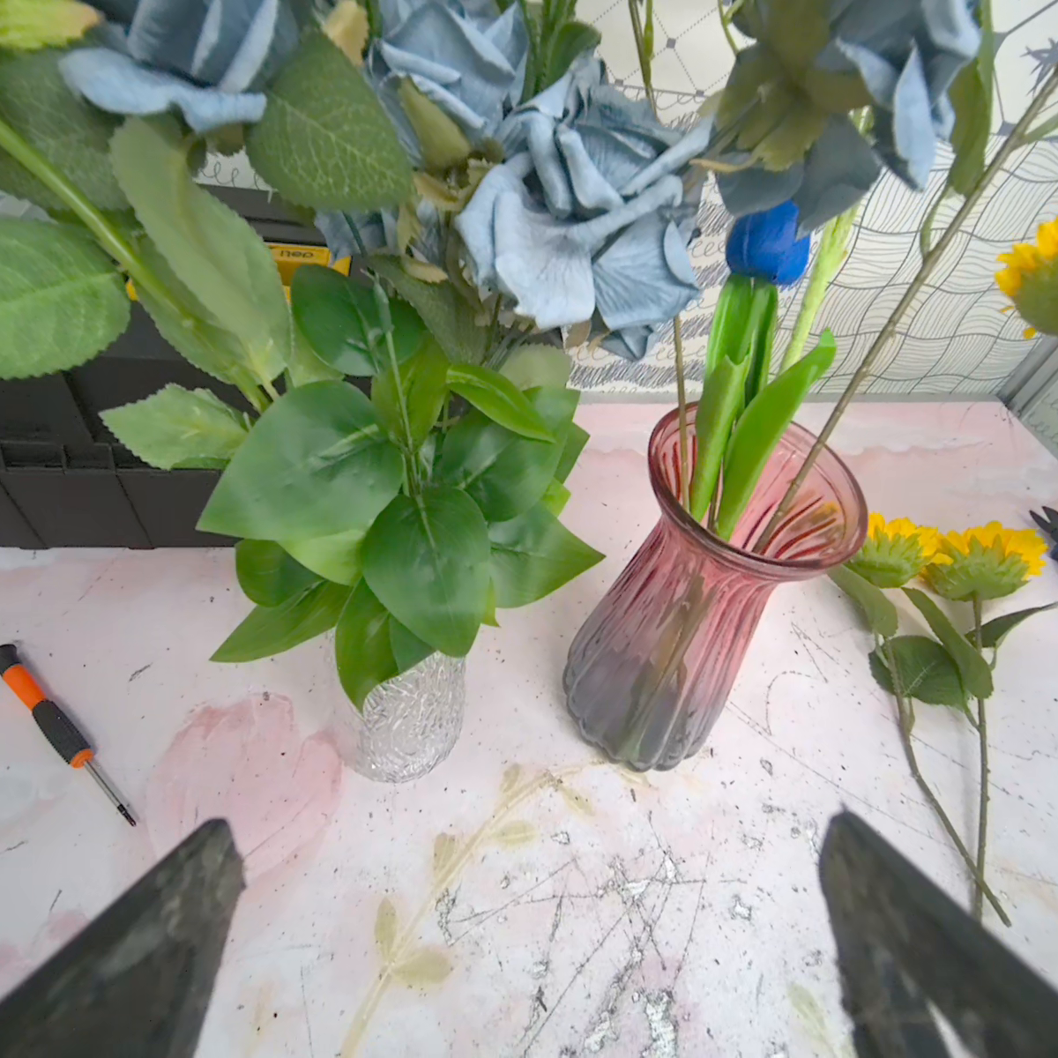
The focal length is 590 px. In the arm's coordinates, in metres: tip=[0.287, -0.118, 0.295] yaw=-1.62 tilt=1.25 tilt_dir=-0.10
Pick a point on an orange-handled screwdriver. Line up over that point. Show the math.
Orange-handled screwdriver: pixel (56, 725)
Spot straight below the gripper: (450, 1048)
Gap right in the picture ≈ -0.243 m
Gap up in the picture ≈ 0.133 m
Picture right, in the arm's axes = (cos(yaw), sin(yaw)) = (cos(-1.62), sin(-1.62)) = (-0.049, -0.999)
Picture up, in the arm's axes = (-sin(yaw), cos(yaw)) = (0.999, -0.049)
Move = gap right × picture right + gap up × picture up = -0.243 × (-0.049, -0.999) + 0.133 × (0.999, -0.049) = (0.145, 0.236) m
New position = tip + move = (0.287, -0.118) + (0.145, 0.236) = (0.432, 0.118) m
Length of the move = √(0.145² + 0.236²) = 0.277 m
Lined up before moving (within 0.02 m)? 0.277 ≥ 0.02, so no
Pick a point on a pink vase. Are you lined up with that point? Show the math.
Pink vase: pixel (661, 641)
Spot straight below the gripper: (450, 1048)
Gap right in the picture ≈ 0.090 m
Gap up in the picture ≈ 0.143 m
Picture right, in the arm's axes = (cos(yaw), sin(yaw)) = (cos(-1.62), sin(-1.62)) = (-0.049, -0.999)
Picture up, in the arm's axes = (-sin(yaw), cos(yaw)) = (0.999, -0.049)
Move = gap right × picture right + gap up × picture up = 0.090 × (-0.049, -0.999) + 0.143 × (0.999, -0.049) = (0.138, -0.097) m
New position = tip + move = (0.287, -0.118) + (0.138, -0.097) = (0.425, -0.215) m
Length of the move = √(0.138² + (-0.097)²) = 0.169 m
Lined up (within 0.02 m)? 0.169 ≥ 0.02, so no
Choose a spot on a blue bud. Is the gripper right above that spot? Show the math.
Blue bud: pixel (767, 251)
Spot straight below the gripper: (450, 1048)
Gap right in the picture ≈ 0.093 m
Gap up in the picture ≈ 0.204 m
Picture right, in the arm's axes = (cos(yaw), sin(yaw)) = (cos(-1.62), sin(-1.62)) = (-0.049, -0.999)
Picture up, in the arm's axes = (-sin(yaw), cos(yaw)) = (0.999, -0.049)
Move = gap right × picture right + gap up × picture up = 0.093 × (-0.049, -0.999) + 0.204 × (0.999, -0.049) = (0.199, -0.103) m
New position = tip + move = (0.287, -0.118) + (0.199, -0.103) = (0.486, -0.221) m
Length of the move = √(0.199² + (-0.103)²) = 0.224 m
Lined up (within 0.02 m)? 0.224 ≥ 0.02, so no
